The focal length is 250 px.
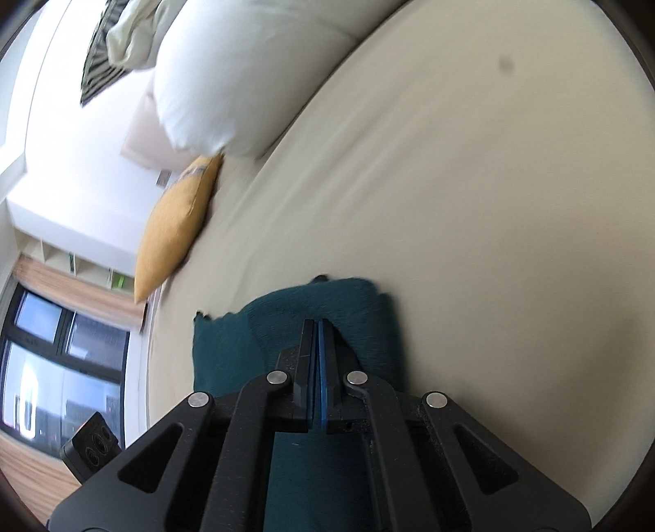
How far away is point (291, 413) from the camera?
2.63 inches

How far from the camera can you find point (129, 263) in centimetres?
185.2

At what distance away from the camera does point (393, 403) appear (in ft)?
0.213

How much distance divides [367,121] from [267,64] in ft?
0.410

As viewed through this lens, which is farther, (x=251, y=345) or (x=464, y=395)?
(x=251, y=345)

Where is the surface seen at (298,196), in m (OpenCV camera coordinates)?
(-0.019, -0.062, 0.201)

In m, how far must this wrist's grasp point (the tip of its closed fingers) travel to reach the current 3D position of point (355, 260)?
0.046

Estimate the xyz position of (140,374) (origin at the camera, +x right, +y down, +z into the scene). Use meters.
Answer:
(-1.942, 1.105, 2.033)

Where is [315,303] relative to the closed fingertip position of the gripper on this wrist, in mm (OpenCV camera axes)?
(-4, -20, 3)

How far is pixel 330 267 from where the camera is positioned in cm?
14.8

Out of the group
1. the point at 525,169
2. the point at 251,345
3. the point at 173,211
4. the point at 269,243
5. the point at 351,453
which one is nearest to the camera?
the point at 525,169

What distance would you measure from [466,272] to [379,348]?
0.153 feet

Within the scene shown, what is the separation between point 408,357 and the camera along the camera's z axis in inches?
3.73

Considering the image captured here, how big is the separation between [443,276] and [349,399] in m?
0.059

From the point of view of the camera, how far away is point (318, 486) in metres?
0.095

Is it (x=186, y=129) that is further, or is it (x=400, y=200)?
(x=186, y=129)

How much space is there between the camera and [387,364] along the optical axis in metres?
0.096

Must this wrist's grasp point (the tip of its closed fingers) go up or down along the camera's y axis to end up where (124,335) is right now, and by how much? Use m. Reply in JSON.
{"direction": "down", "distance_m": 0.701}

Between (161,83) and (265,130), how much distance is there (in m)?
0.140

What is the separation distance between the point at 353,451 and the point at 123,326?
3.037 meters

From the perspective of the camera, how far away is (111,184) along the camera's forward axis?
151.4 centimetres

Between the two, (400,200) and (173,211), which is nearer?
(400,200)

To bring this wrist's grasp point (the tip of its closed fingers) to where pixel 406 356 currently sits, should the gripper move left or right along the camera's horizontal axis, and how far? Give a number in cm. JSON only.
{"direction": "right", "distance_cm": 3.4}

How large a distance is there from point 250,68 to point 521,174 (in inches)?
9.29

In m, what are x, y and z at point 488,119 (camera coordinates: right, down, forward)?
(0.081, -0.074, 0.085)

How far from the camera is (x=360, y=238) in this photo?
13.5cm

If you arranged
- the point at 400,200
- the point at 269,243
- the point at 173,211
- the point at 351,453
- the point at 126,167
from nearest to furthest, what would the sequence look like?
the point at 351,453, the point at 400,200, the point at 269,243, the point at 173,211, the point at 126,167
